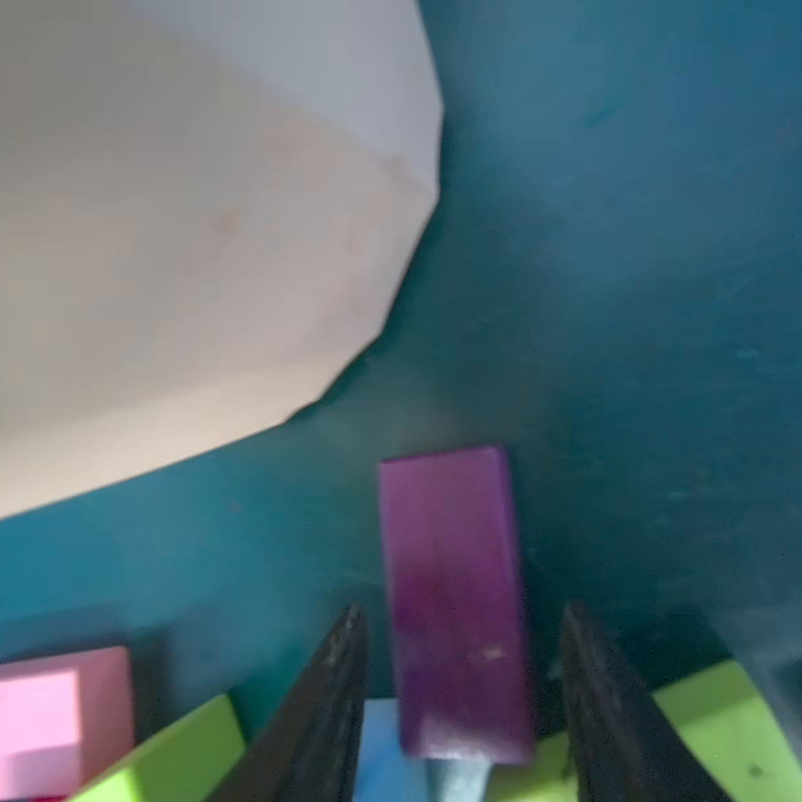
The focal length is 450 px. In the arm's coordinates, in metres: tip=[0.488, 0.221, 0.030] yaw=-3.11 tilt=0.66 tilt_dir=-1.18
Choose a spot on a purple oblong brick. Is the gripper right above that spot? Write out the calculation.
Purple oblong brick: pixel (450, 589)
Going straight down, the gripper lands at: (458, 634)
Error right in the image ≈ -0.002 m
Error up in the image ≈ 0.009 m
Image right, in the arm's axes = (cos(yaw), sin(yaw)) = (cos(-3.11), sin(-3.11)) = (-1.000, -0.032)
Image up, in the arm's axes = (-sin(yaw), cos(yaw)) = (0.032, -1.000)
Move = error right · image right + error up · image up = -0.002 · (-1.000, -0.032) + 0.009 · (0.032, -1.000) = (0.002, -0.009) m
New position = tip + move = (0.488, 0.221) + (0.002, -0.009) = (0.490, 0.212) m
Length of the move = √(0.002² + (-0.009)²) = 0.009 m
Lined up (within 0.02 m)? 0.009 < 0.02, so yes
